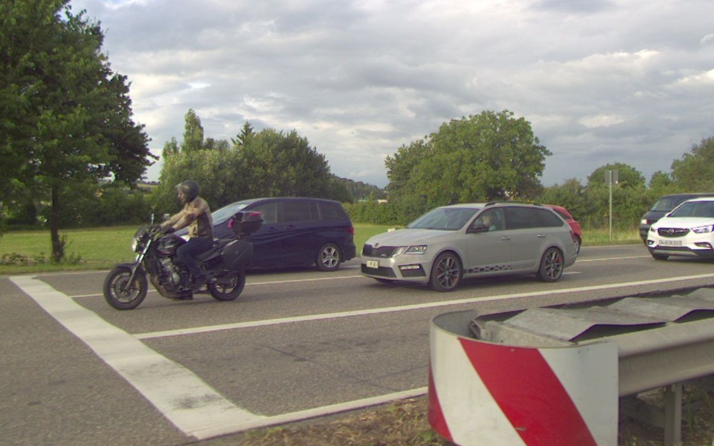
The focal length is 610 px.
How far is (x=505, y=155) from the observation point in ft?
247

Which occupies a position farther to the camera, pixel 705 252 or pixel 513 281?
pixel 705 252

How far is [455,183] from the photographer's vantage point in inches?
2871

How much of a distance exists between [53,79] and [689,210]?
18.1 m

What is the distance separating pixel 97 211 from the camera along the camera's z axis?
7133cm

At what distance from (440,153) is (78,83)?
6027 cm

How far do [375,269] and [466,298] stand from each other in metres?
1.95

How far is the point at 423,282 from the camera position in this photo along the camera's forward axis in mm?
10524

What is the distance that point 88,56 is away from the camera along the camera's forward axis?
665 inches

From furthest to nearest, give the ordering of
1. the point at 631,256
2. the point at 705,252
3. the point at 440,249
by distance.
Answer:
the point at 705,252 > the point at 631,256 > the point at 440,249

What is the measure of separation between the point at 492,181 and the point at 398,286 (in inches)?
2594

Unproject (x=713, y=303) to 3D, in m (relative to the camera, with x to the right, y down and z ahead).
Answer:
(2.43, 0.52, 4.43)

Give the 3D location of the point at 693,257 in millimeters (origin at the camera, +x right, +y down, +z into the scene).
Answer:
(8144, 772, 15574)

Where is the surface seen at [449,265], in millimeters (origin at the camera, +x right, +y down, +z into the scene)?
(1525, 670, 10339)

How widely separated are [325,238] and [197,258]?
5.05 meters

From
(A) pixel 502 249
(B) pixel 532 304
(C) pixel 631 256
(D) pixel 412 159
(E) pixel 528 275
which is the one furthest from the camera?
(D) pixel 412 159

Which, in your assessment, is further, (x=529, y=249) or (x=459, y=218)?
(x=529, y=249)

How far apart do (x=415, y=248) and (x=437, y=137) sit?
6766cm

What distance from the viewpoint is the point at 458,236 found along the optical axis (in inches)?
409

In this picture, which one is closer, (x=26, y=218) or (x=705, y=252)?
(x=705, y=252)

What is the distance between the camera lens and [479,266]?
10.8 m

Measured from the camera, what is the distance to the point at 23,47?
612 inches

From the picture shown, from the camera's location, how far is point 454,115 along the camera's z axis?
76.7 meters
